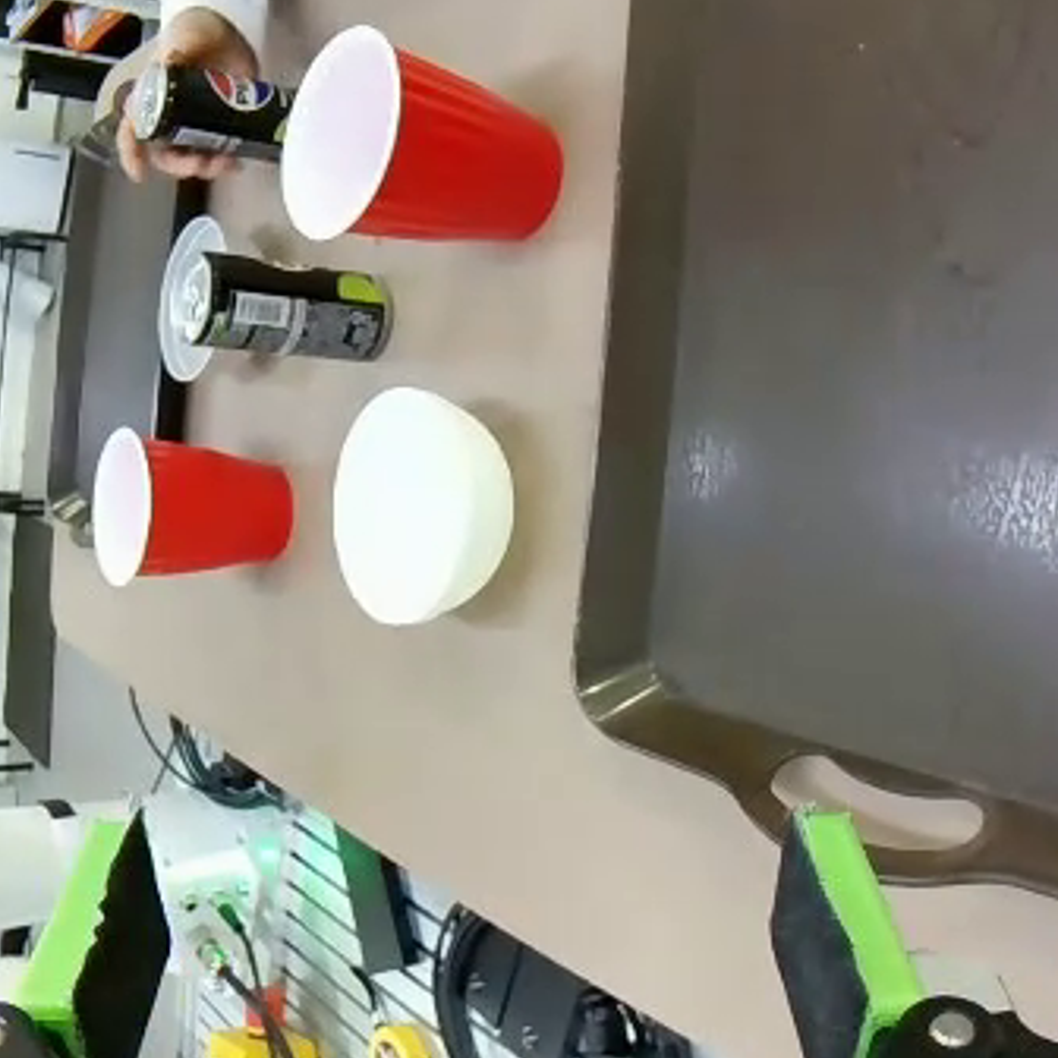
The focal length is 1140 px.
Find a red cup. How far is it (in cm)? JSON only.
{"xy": [398, 149], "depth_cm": 45.5}
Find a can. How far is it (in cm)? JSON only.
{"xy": [181, 105], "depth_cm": 64.7}
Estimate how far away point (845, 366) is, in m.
0.391
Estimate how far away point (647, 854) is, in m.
0.470
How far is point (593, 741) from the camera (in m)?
0.499
